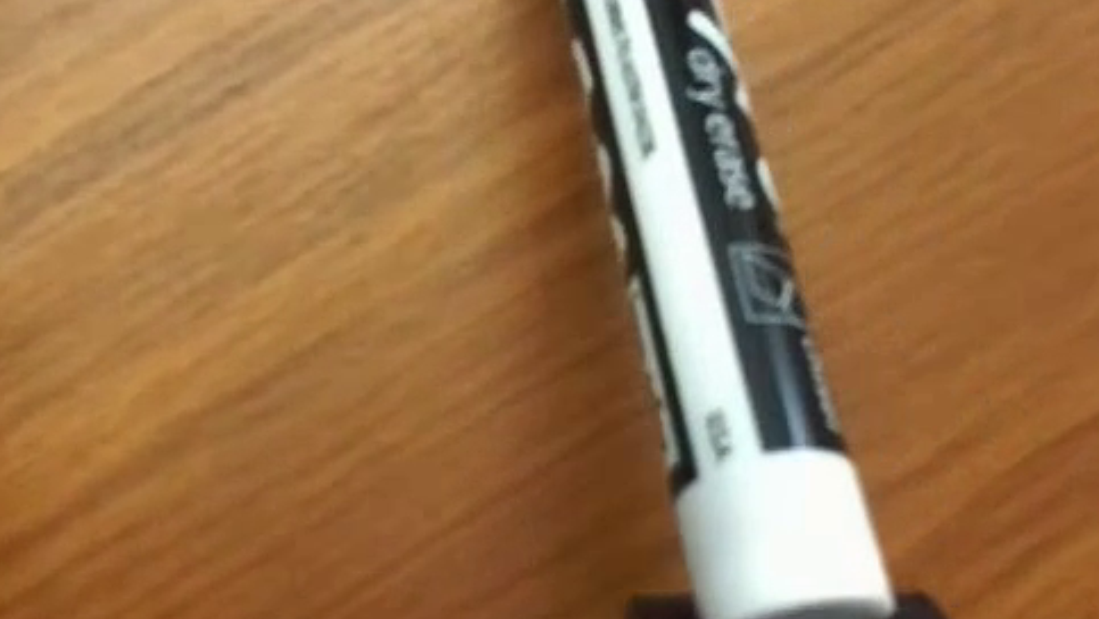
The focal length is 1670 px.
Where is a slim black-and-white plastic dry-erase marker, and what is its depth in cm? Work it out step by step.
Position in the image: (708, 176)
Edge pixels: (608, 200), (763, 161)
Apparent size = sqrt((763 - 608)^2 + (200 - 161)^2) = 160 px
Actual size ≈ 1.7 cm
Depth = focal length * actual size / apparent size = 1670 * 1.7 / 160 = 17.7 cm
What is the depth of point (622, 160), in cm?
18.3
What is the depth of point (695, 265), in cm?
17.4
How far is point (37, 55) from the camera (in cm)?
20.5
